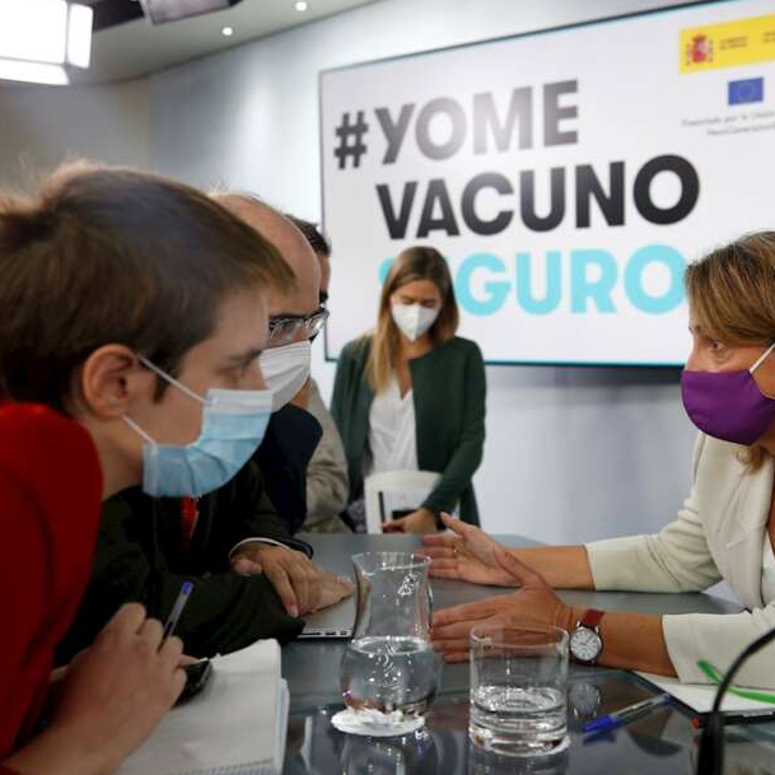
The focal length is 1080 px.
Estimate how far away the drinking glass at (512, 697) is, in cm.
117.5
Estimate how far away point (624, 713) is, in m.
1.26
